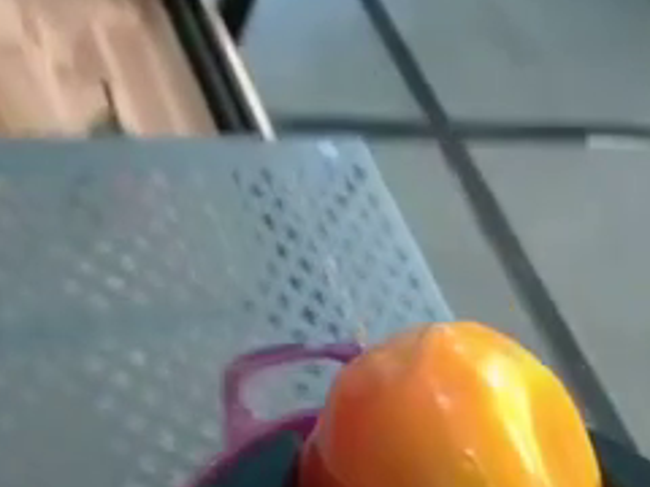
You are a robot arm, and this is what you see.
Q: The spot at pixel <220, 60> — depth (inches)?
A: Approx. 24.9 in
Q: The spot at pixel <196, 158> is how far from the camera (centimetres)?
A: Approx. 38.1 cm
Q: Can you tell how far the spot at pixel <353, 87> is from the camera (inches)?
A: Approx. 83.6 in
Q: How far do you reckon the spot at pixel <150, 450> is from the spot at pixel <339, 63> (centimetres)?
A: Approx. 193.4 cm
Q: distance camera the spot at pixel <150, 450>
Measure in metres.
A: Approx. 0.291 m
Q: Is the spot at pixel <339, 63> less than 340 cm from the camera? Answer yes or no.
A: Yes
